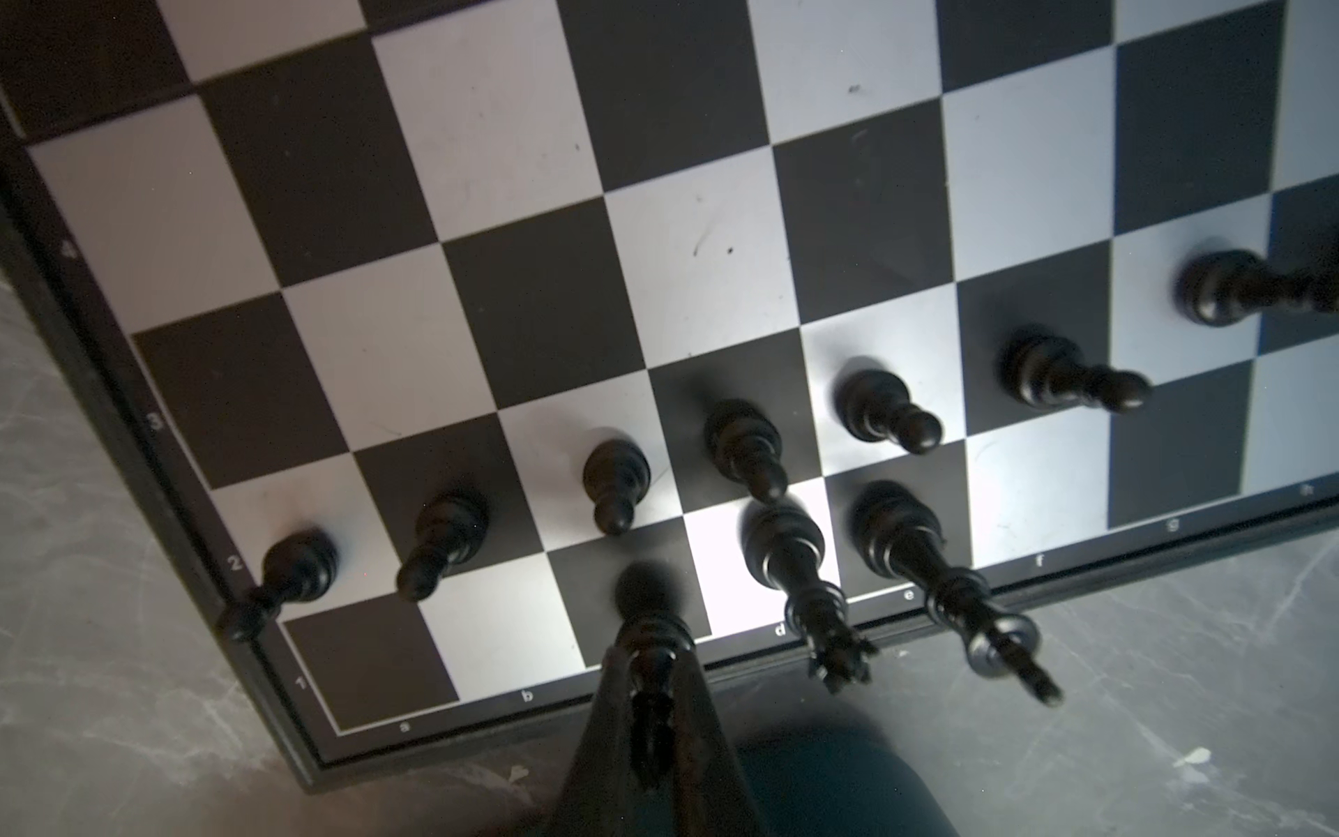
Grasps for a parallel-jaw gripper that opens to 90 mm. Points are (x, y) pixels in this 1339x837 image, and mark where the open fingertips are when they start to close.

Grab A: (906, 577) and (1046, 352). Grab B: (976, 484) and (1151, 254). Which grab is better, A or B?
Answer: B

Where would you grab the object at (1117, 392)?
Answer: [[982, 492], [1130, 238]]

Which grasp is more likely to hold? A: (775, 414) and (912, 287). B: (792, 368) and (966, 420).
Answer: B

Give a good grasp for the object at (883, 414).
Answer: [[813, 459], [948, 338]]

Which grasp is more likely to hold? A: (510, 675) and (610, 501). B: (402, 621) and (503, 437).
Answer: B

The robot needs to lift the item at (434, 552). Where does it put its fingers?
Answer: [[363, 526], [531, 545]]

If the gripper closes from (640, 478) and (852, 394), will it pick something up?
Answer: No

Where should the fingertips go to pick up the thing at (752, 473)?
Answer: [[690, 485], [814, 421]]

